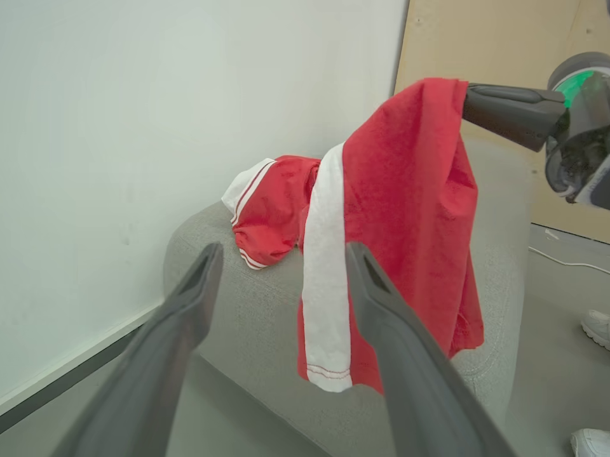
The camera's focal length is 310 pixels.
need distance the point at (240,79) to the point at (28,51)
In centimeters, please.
42.6

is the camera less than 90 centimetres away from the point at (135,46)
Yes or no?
Yes.

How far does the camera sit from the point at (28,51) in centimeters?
39.1

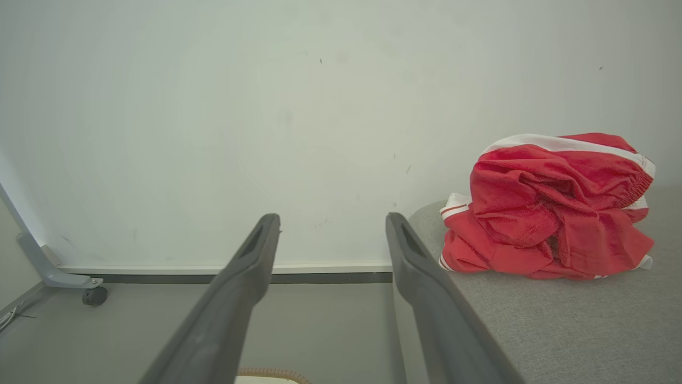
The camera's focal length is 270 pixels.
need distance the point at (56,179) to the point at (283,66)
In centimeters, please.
74.5

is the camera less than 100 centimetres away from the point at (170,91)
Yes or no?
Yes.

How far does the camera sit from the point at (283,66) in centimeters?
57.7

